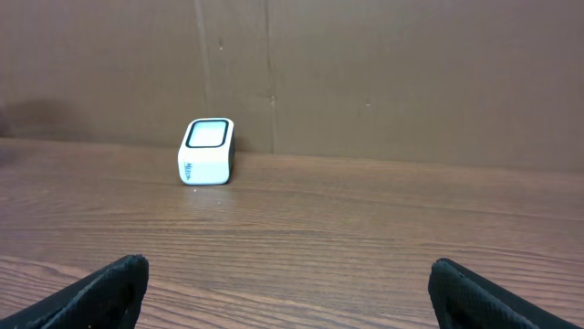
How far from the camera would you say the point at (36, 175) is?
Close to 58.1cm.
What depth would a depth sensor at the camera report for the point at (575, 220)?
Estimated at 41.3cm.
How far does the point at (558, 126) lie from the point of view of this shot?
I'd estimate 51.4cm.
I'm trying to tell which is farther from the camera, the point at (25, 274) or the point at (420, 70).
The point at (420, 70) lies farther out.
Looking at this photo, what's the depth of the point at (174, 119)?
68.2cm from the camera.
Please report the distance between the lens and the point at (70, 150).
I'd say 70.7cm.
